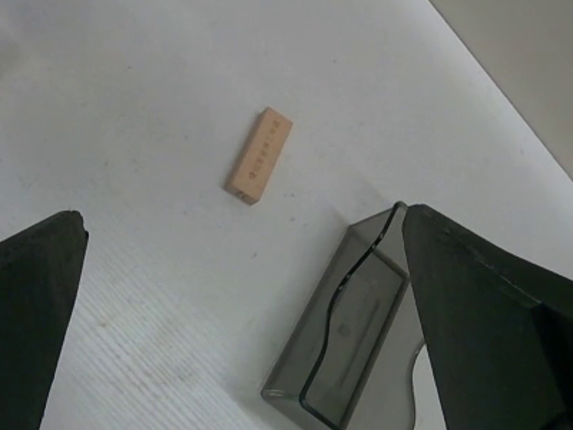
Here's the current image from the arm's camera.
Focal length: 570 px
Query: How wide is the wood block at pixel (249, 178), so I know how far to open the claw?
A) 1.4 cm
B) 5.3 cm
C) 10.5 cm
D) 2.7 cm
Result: D
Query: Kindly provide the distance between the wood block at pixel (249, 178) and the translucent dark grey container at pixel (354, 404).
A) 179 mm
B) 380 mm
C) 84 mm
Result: A
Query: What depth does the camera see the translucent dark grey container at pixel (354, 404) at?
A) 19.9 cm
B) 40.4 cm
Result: B
